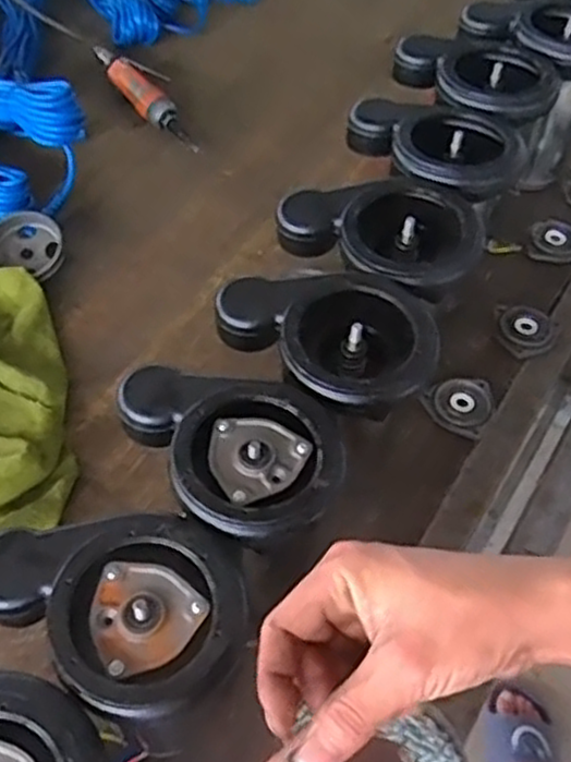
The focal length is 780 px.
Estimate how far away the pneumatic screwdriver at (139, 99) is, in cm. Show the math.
Edges: (104, 47), (193, 152)
True size parallel to the image plane ≈ 18.7 cm
Size in pixels = sqrt((193 - 104)^2 + (152 - 47)^2) = 138 px
Distance = focal length * true size / size in pixels = 780 * 18.7 / 138 = 105.7 cm
